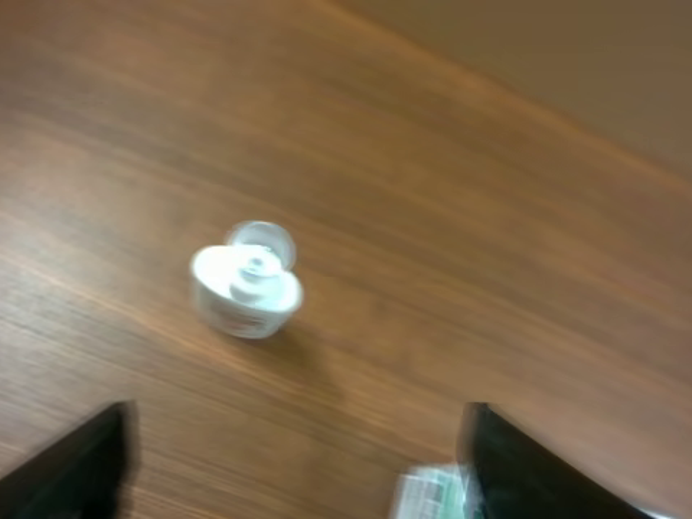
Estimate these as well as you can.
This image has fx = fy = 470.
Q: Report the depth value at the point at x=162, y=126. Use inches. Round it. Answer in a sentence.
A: Along the camera's viewing axis, the point at x=162, y=126 is 15 in out.
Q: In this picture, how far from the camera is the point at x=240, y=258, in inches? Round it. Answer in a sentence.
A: The point at x=240, y=258 lies at roughly 9 in from the camera.
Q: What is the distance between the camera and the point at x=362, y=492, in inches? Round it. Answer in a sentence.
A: The point at x=362, y=492 is at a depth of 13 in.
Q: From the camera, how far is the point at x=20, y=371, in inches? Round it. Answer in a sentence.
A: The point at x=20, y=371 lies at roughly 11 in from the camera.
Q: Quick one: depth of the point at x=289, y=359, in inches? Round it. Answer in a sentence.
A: Measured from the camera, the point at x=289, y=359 is 14 in away.
